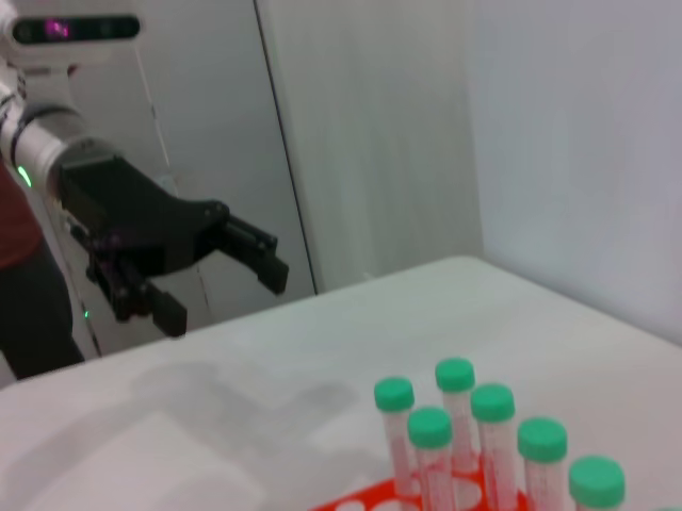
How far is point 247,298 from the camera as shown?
211.1 cm

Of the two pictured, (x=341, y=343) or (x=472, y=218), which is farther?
(x=472, y=218)

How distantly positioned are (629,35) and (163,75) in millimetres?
1525

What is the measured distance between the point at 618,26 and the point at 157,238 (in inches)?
16.91

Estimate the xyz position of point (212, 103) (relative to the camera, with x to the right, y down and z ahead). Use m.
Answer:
(-0.395, -0.449, 1.889)

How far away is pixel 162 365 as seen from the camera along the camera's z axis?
0.675 m

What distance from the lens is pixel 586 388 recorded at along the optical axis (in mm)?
530

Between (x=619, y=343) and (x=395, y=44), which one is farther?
(x=395, y=44)

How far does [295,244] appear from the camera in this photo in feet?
6.840

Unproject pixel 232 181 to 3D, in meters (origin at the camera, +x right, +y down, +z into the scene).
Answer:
(-0.352, -0.232, 1.971)

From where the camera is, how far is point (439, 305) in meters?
0.726

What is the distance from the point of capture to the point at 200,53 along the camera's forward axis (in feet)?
6.041

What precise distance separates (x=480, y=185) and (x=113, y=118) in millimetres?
1328

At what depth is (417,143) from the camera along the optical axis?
1.270m

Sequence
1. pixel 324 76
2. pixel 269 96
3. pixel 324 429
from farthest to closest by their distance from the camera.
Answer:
pixel 269 96 > pixel 324 76 > pixel 324 429

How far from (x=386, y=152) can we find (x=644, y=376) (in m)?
0.941

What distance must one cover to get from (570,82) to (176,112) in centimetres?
145.1

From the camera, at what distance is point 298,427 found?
0.530 metres

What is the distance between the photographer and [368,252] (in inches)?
65.54

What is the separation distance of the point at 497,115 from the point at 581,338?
0.932 feet

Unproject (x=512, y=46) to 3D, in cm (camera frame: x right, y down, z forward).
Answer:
(17.5, -22.6, 69.5)

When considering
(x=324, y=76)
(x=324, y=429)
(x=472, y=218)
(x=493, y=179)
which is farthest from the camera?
(x=324, y=76)
